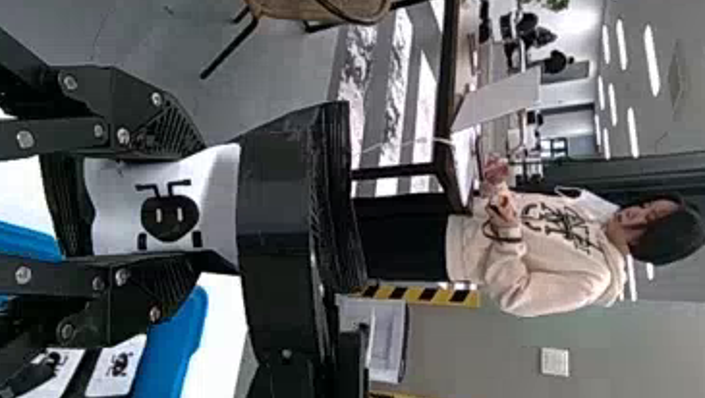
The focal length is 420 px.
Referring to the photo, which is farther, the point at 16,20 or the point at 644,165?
the point at 644,165

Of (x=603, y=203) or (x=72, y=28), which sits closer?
(x=72, y=28)

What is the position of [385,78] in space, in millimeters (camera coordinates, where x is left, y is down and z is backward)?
(-266, -990, -3452)

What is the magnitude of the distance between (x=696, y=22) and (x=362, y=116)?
416.4cm

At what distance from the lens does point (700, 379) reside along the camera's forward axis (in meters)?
1.831

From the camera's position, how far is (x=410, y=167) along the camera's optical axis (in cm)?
129.6

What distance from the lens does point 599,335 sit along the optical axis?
206.1cm

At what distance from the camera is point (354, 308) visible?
251.2 cm

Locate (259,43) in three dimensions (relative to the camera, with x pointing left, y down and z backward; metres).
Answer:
(0.445, -0.746, -2.002)

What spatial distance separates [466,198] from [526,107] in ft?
1.168

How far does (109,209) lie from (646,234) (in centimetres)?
154.2

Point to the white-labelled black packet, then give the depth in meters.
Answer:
[169,215], 0.145 meters

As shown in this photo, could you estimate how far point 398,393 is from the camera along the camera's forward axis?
235.1 centimetres

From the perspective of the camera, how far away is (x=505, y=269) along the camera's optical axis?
4.383 feet

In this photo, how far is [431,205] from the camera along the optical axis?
159.2 centimetres

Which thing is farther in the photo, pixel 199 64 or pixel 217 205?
pixel 199 64

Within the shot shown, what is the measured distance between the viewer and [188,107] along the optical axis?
157.7cm

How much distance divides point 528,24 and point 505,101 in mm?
8065
